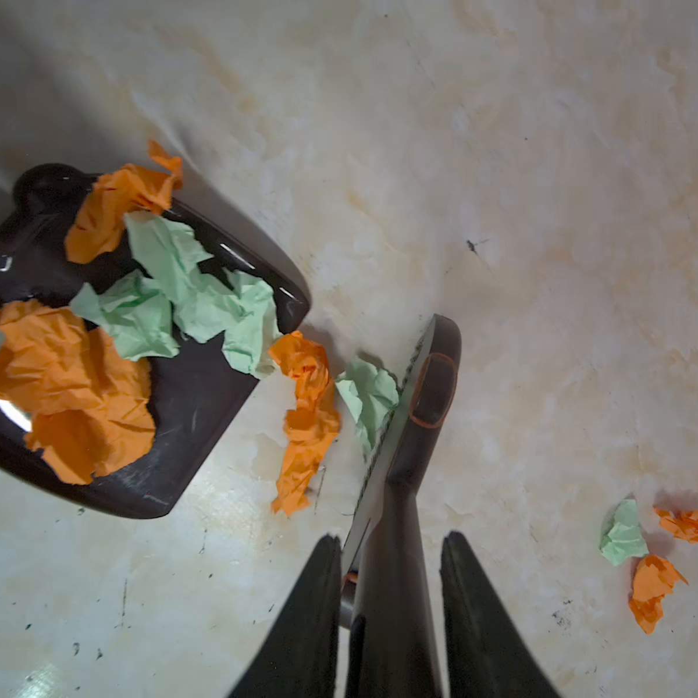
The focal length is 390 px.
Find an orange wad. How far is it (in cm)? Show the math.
Location: (307, 417)
Edges: (303, 335), (307, 506)
Size in pixels = √((307 - 303)² + (506 - 335)²) = 171 px
True size ≈ 11.5 cm
Depth = focal length × true size / size in pixels = 390 × 11.5 / 171 = 26.2 cm
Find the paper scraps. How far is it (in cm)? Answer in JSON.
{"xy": [66, 374], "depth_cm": 20.0}
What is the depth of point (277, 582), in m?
0.278
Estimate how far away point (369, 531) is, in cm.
11.6
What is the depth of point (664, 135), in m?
0.300
